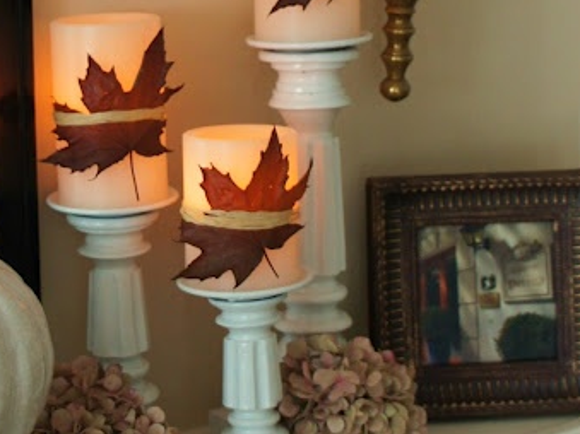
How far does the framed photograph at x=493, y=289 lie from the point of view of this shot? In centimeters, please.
around 177.0 centimeters
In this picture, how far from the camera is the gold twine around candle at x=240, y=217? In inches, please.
around 61.2 inches
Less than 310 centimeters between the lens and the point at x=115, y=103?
yes
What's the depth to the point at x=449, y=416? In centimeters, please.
around 175.5 centimeters
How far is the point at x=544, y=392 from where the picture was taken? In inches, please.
around 69.8 inches
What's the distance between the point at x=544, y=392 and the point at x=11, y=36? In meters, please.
around 0.497 meters
